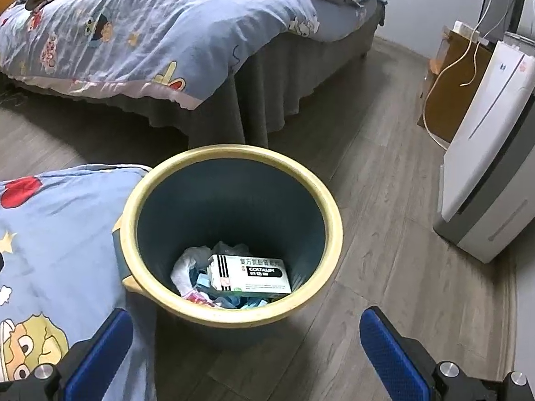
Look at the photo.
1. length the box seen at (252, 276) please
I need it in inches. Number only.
6
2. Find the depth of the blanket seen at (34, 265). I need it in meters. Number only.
0.30
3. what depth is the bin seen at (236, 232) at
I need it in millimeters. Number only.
502
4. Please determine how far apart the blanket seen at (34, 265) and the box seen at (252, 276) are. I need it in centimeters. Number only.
33
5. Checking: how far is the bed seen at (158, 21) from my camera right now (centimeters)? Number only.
39
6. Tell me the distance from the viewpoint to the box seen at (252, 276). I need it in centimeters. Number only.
45
